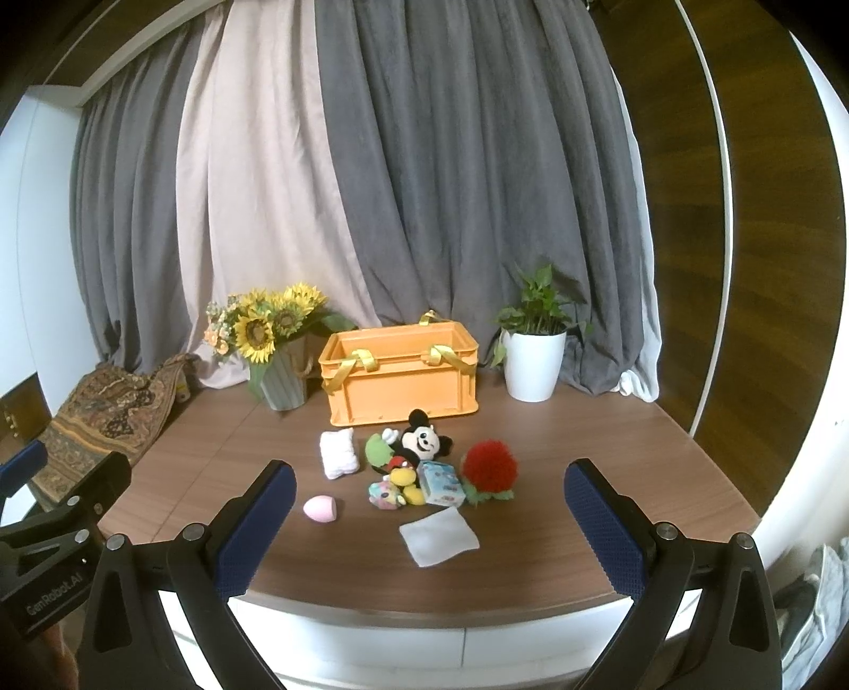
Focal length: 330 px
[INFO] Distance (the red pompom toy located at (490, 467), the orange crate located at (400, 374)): 244 mm.
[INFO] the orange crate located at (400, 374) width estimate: 281 mm.
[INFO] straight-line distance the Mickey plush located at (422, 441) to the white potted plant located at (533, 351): 283 mm.
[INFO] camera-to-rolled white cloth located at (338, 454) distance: 463 mm.
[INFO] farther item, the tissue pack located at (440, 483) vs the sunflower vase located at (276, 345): The sunflower vase.
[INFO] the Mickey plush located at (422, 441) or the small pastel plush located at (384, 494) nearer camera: The small pastel plush.
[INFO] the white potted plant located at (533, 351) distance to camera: 609 mm.
